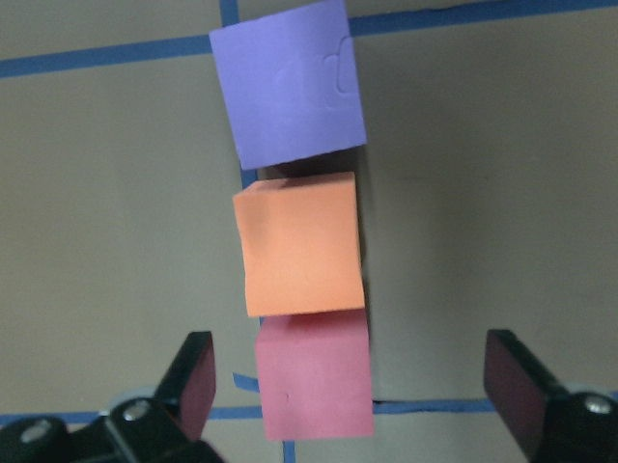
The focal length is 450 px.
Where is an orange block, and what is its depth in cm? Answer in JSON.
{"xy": [296, 222], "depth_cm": 20.7}
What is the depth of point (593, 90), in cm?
24.4
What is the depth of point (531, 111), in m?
0.248
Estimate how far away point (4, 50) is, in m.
0.256
